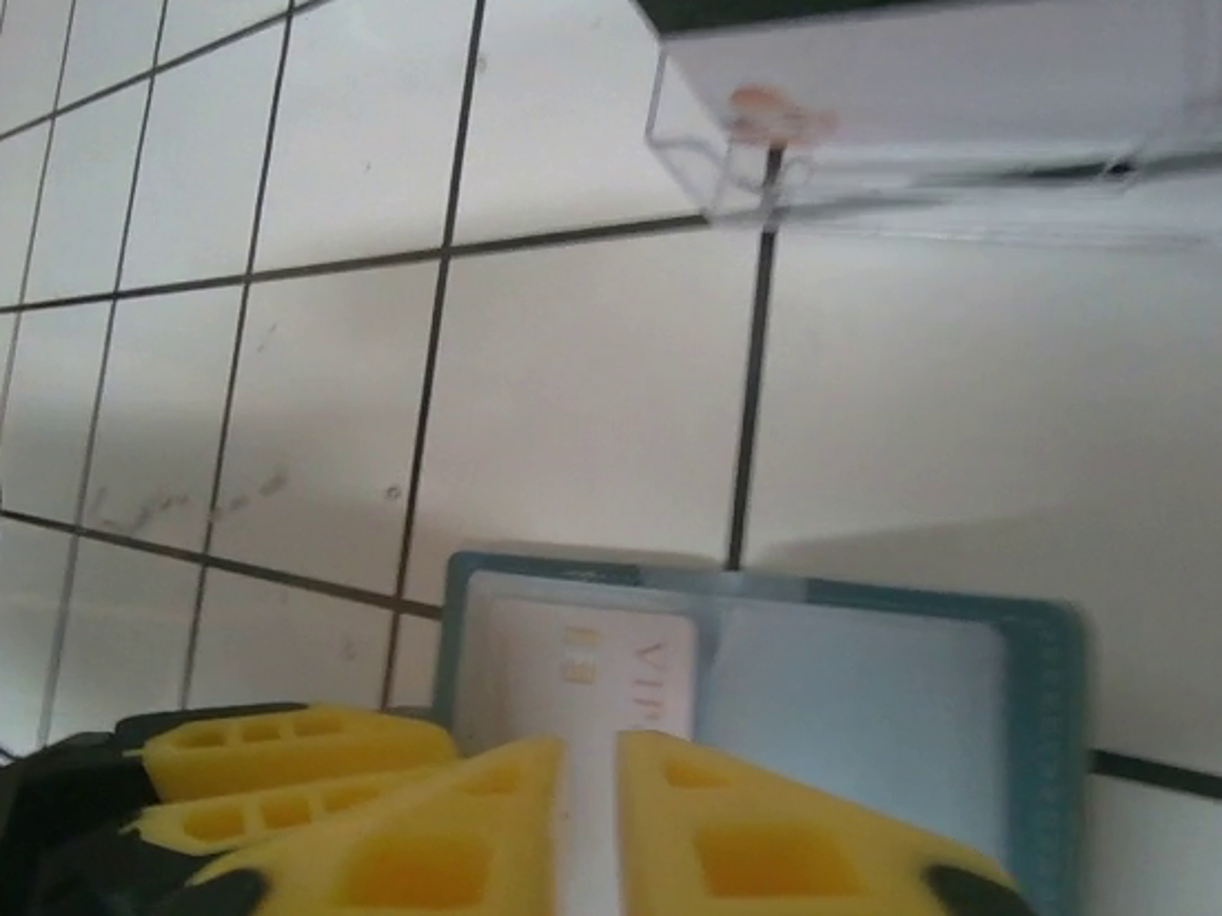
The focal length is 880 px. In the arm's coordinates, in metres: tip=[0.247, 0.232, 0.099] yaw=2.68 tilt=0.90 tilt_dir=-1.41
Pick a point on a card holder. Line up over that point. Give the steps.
Card holder: at (841, 721)
Going straight down, the gripper lands at: (846, 729)
Error right in the picture ≈ 0.000 m
Error up in the picture ≈ 0.001 m
Picture right, in the arm's axes = (cos(yaw), sin(yaw)) = (cos(2.68), sin(2.68)) = (-0.895, 0.445)
Picture up, in the arm's axes = (-sin(yaw), cos(yaw)) = (-0.445, -0.895)
Move = error right × picture right + error up × picture up = 0.000 × (-0.895, 0.445) + 0.001 × (-0.445, -0.895) = (0.000, -0.001) m
Target = tip + move = (0.247, 0.232) + (0.000, -0.001) = (0.247, 0.231) m
Length of the move = √(0.000² + (-0.001)²) = 0.001 m
Lined up before moving (within 0.02 m)? 0.001 < 0.02, so yes
